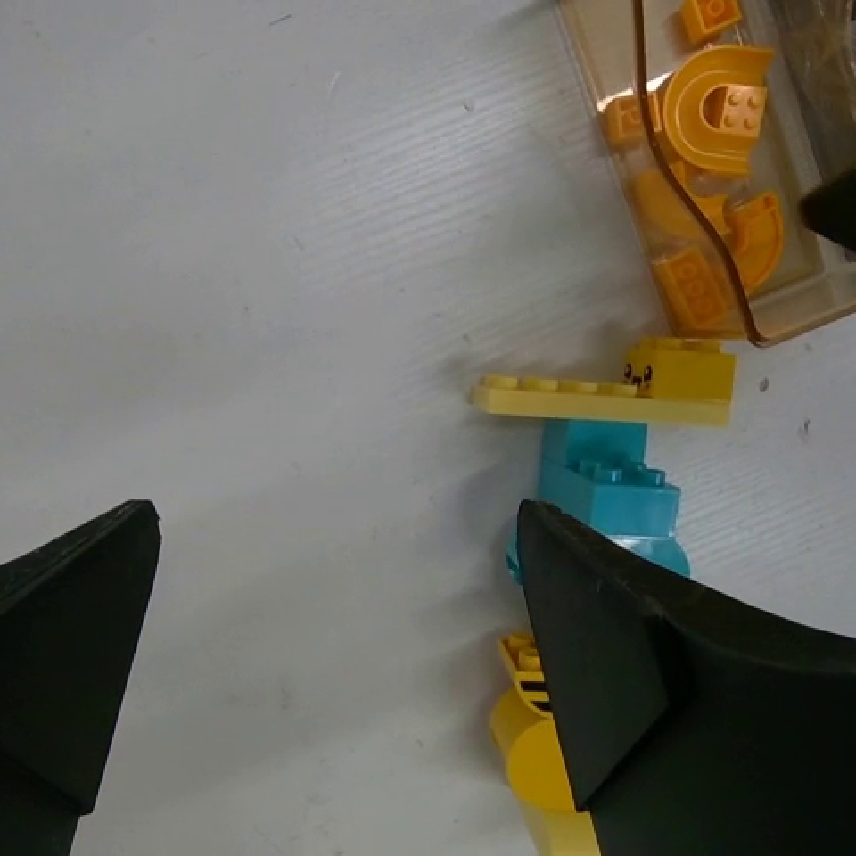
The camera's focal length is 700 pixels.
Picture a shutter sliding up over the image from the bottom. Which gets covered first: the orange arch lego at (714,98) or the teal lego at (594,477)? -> the teal lego
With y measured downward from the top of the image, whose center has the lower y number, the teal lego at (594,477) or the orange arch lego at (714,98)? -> the orange arch lego
